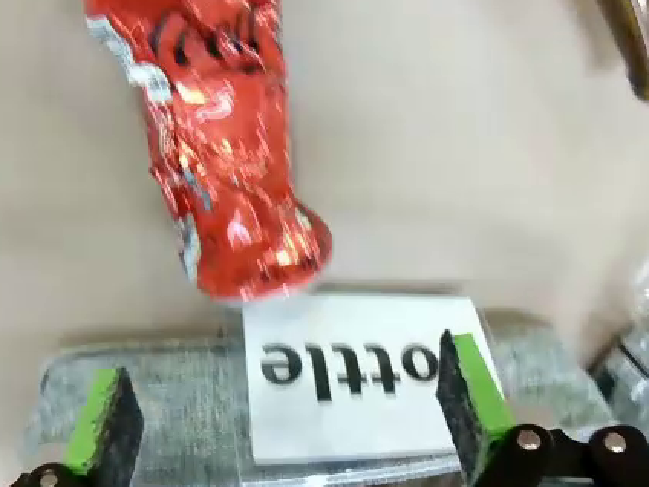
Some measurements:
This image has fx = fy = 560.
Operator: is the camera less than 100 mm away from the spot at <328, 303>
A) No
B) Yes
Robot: A
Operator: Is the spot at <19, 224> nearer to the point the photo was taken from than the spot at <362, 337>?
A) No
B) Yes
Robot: B
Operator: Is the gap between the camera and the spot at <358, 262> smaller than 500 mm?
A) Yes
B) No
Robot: A
